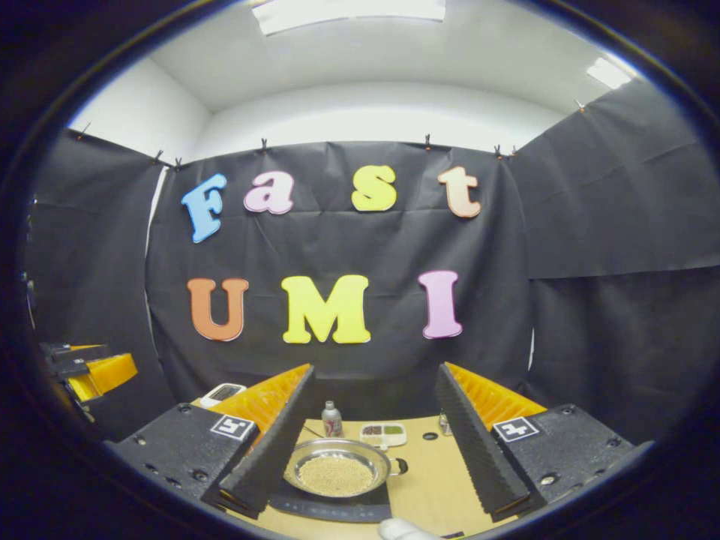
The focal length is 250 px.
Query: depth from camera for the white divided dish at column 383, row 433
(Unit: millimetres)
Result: Its depth is about 655 mm.
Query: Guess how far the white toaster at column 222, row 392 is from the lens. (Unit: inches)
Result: About 26.7 in.
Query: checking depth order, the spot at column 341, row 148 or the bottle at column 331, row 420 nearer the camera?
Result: Looks like the bottle at column 331, row 420.
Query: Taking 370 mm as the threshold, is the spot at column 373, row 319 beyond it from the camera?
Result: Yes.
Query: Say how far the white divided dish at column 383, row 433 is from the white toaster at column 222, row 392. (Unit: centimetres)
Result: The distance is about 60.8 cm.
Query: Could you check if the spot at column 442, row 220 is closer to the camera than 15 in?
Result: No.
